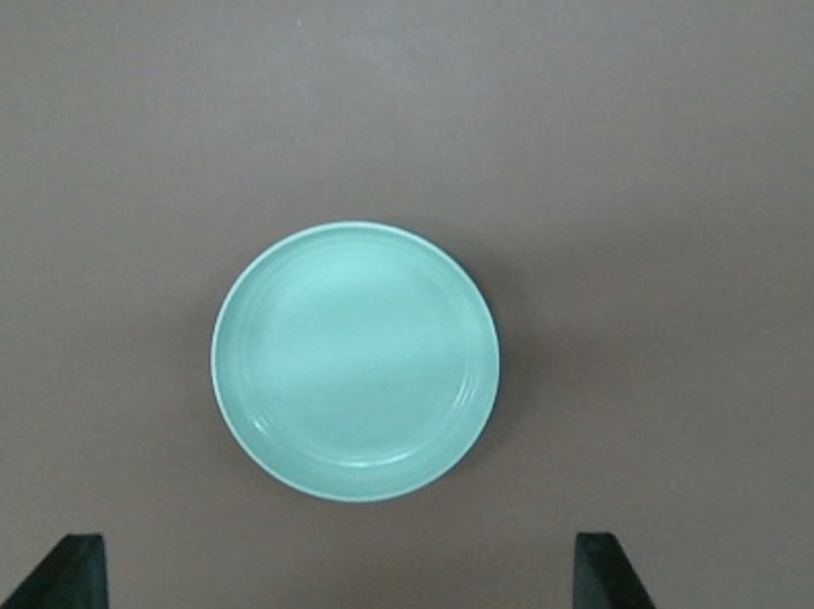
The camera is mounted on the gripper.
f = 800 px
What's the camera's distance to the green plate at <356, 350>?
564 millimeters.
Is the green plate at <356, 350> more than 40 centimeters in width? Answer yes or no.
No.
